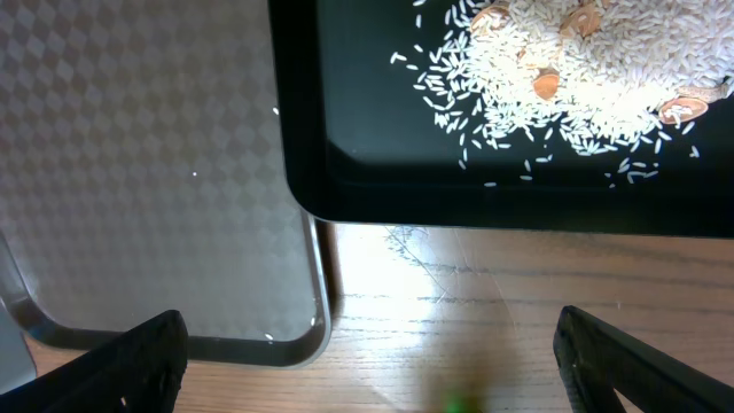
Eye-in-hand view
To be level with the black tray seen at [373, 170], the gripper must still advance 6 inches.
